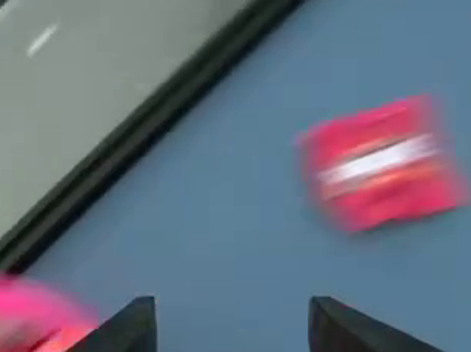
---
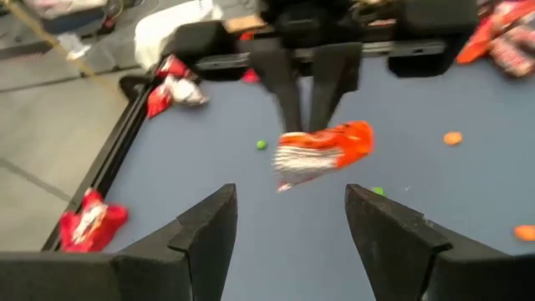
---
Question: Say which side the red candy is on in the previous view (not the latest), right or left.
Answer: Right.

